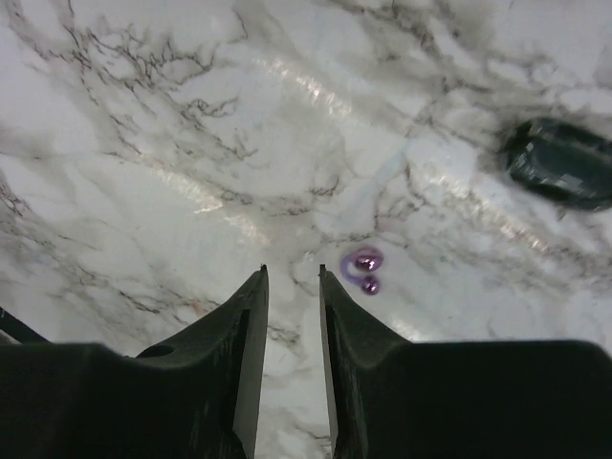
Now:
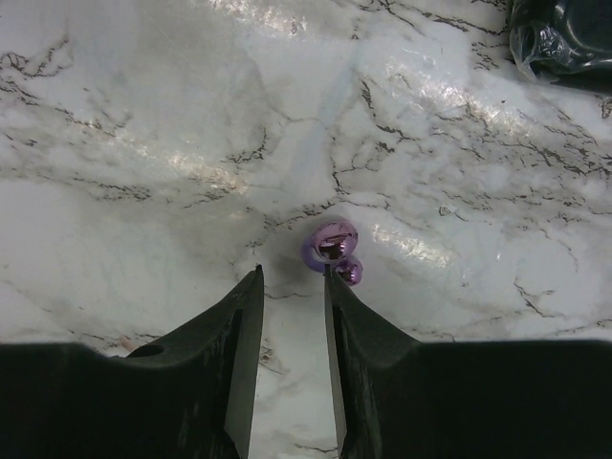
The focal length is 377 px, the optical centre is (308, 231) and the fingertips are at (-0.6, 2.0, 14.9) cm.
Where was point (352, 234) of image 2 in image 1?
[379, 257]
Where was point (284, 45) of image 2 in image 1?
[363, 131]
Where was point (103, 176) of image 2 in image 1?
[226, 183]
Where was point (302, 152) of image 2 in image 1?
[358, 197]
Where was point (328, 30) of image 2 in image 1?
[392, 128]
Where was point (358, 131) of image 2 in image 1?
[397, 192]
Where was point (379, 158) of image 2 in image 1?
[407, 212]
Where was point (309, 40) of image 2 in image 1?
[379, 132]
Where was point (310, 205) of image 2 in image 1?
[355, 233]
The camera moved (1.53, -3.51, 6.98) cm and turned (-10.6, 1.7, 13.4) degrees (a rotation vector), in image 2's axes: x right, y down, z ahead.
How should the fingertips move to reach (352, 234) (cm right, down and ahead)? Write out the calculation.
Match in image 1: (379, 257)
Lens distortion: small
With the camera's turn undone = (379, 257) rotated by (10.6, -1.7, -13.4) degrees = (364, 172)
Shift in y = 172 − 234 = -62 px
Pixels from centre = 172 − 231 = -59 px
Depth = (focal length × move down − pixels from centre × move ahead) / shift = (377 × (-3.51) − (-59) × 6.98) / (-62) = (-1323.27 − (-411.82)) / (-62) = -911.45 / (-62) = 14.7 cm
Right of the camera = (x − centre x) × depth / focal length = (352 − 308) × 14.7 / 377 = 1.7 cm
Down from the camera = (y − centre y) × depth / focal length = (234 − 231) × 14.7 / 377 = 0.1 cm
From the fingertips = (right, down, depth) − fingertips = (1.7, 0.1, 14.7) − (-0.6, 2.0, 14.9) = (2.3, -1.9, -0.2) cm
Between the fingers? maybe
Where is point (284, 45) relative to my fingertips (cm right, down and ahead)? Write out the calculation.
Match in image 1: (363, 131)
Lens distortion: small
With the camera's turn undone = (363, 131) rotated by (10.6, -1.7, -13.4) degrees = (320, 43)
Shift in x = 320 − 284 = 36 px
Pixels from centre = 320 − 308 = 12 px
Depth = (focal length × move right − pixels from centre × move ahead) / shift = (377 × 1.53 − 12 × 6.98) / 36 = (576.81 − 83.76) / 36 = 493.05 / 36 = 13.7 cm
Right of the camera = (x − centre x) × depth / focal length = (284 − 308) × 13.7 / 377 = -0.9 cm
Down from the camera = (y − centre y) × depth / focal length = (45 − 231) × 13.7 / 377 = -6.8 cm
From the fingertips = (right, down, depth) − fingertips = (-0.9, -6.8, 13.7) − (-0.6, 2.0, 14.9) = (-0.3, -8.8, -1.2) cm
Between the fingers? no
